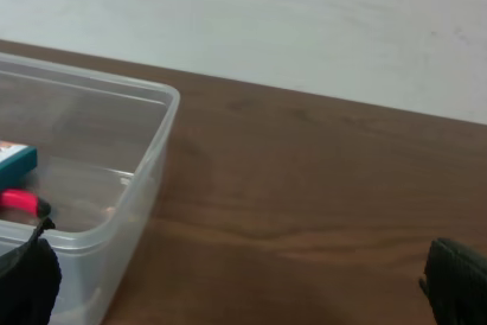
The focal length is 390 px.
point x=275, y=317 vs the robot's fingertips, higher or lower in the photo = Lower.
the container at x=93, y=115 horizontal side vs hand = Left.
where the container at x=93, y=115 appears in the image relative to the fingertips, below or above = Above.
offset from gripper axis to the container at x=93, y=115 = 5.3 inches left, 2.5 inches down.
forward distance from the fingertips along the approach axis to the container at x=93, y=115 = 9.9 inches.
